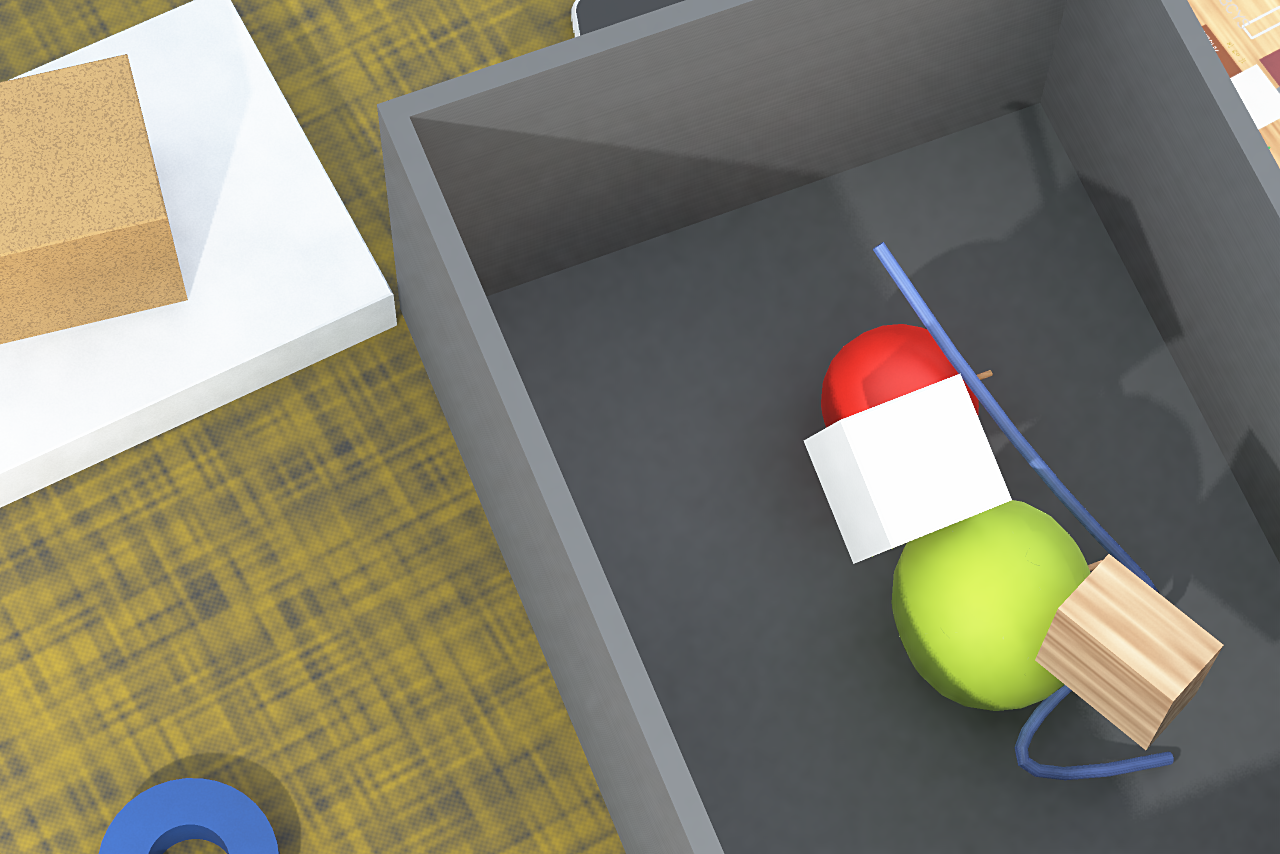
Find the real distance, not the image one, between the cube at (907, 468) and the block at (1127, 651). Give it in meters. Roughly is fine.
0.1 m.
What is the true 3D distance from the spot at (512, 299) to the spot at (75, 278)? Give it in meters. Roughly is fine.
0.2 m.
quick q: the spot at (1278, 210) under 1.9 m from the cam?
Yes.
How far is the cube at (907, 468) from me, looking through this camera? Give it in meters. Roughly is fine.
1.2 m.
